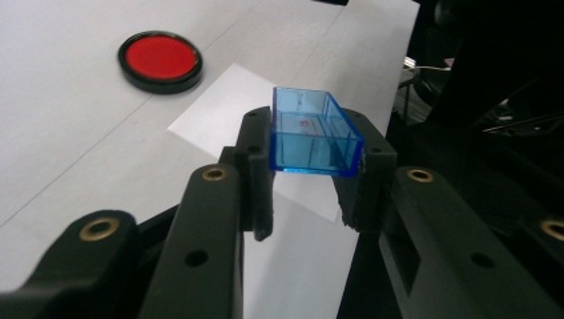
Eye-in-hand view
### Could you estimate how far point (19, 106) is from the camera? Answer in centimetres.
approx. 20.4 cm

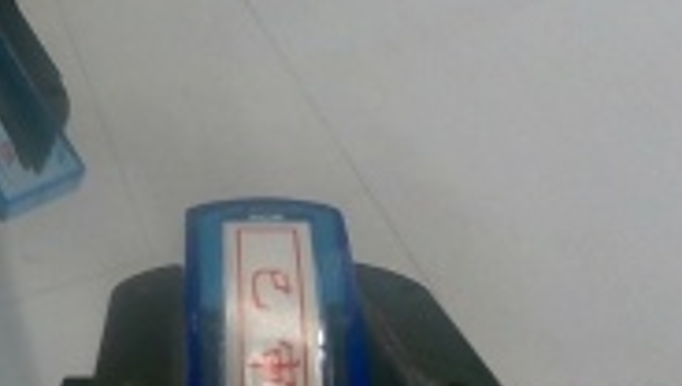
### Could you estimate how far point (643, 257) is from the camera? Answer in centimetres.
approx. 31.6 cm

